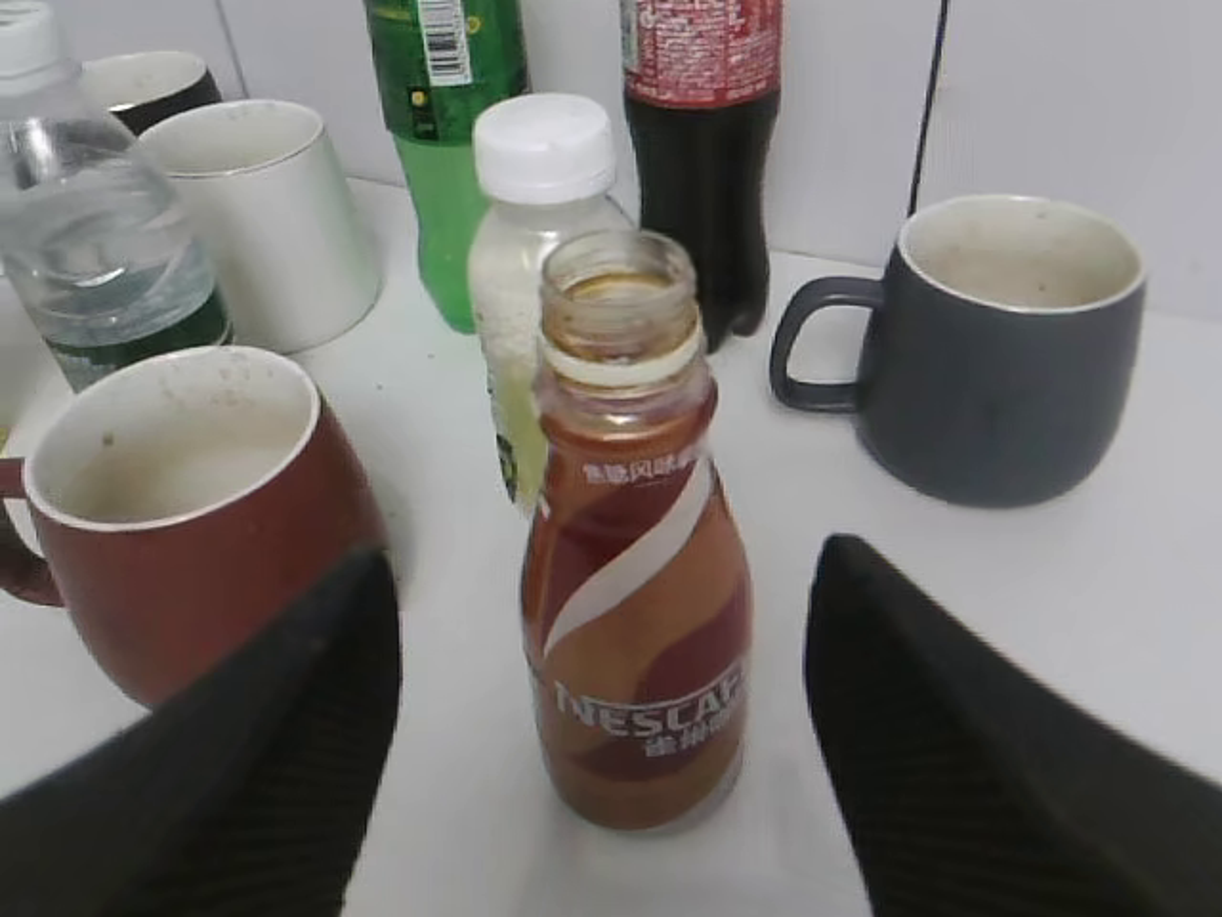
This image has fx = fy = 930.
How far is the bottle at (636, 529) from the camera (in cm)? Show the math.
Physical size: about 4.3 cm
Opposite edges: (528, 538), (732, 522)
Size in the image = sqrt((732 - 528)^2 + (538 - 522)^2) = 205 px
Distance from the camera = focal length * physical size / size in the image = 930 * 4.3 / 205 = 19.5 cm
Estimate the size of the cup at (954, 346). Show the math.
Physical size: about 10.7 cm
Opposite edges: (923, 491), (988, 197)
Size in the image = sqrt((988 - 923)^2 + (491 - 197)^2) = 301 px
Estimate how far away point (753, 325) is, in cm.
41.1
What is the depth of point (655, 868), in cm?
23.5
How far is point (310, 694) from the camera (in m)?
0.090
